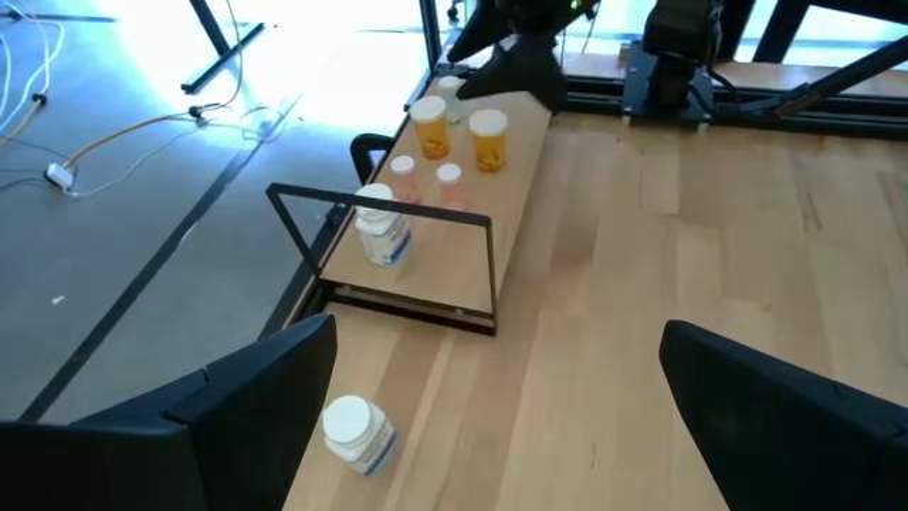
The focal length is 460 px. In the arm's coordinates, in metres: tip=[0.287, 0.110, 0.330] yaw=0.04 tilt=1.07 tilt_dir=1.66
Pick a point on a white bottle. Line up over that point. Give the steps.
White bottle: pixel (361, 433)
Where the gripper would land: below the image
Offset right in the image ≈ -0.111 m
Offset up in the image ≈ 0.076 m
Image right, in the arm's axes = (cos(yaw), sin(yaw)) = (cos(0.04), sin(0.04)) = (0.999, 0.040)
Image up, in the arm's axes = (-sin(yaw), cos(yaw)) = (-0.040, 0.999)
Move = offset right × image right + offset up × image up = -0.111 × (0.999, 0.040) + 0.076 × (-0.040, 0.999) = (-0.114, 0.071) m
Goal = tip + move = (0.287, 0.110) + (-0.114, 0.071) = (0.173, 0.181) m
Length of the move = √((-0.114)² + 0.071²) = 0.134 m
Lined up to begin with (within 0.02 m)? 0.134 ≥ 0.02, so no
